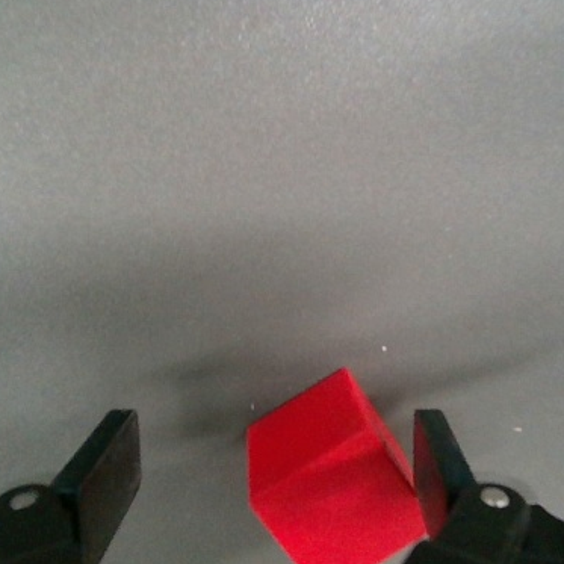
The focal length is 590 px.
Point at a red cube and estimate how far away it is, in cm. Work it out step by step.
Location: (336, 477)
Endpoints: (281, 407), (379, 563)
Apparent span = sqrt((379 - 281)**2 + (563 - 407)**2) = 184 px
Actual span ~ 4.7 cm
Distance = focal length * actual span / apparent span = 590 * 4.7 / 184 = 15.1 cm
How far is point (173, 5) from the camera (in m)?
0.149
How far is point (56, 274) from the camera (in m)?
0.158
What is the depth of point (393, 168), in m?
0.163
